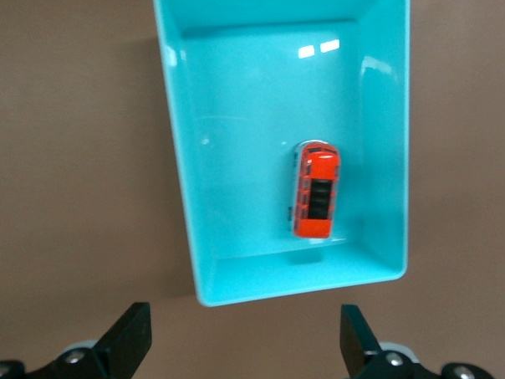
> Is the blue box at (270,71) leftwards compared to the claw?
no
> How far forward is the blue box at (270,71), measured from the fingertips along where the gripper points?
261 mm
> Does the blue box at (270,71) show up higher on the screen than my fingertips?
yes
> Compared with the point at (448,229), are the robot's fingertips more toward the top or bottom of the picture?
bottom
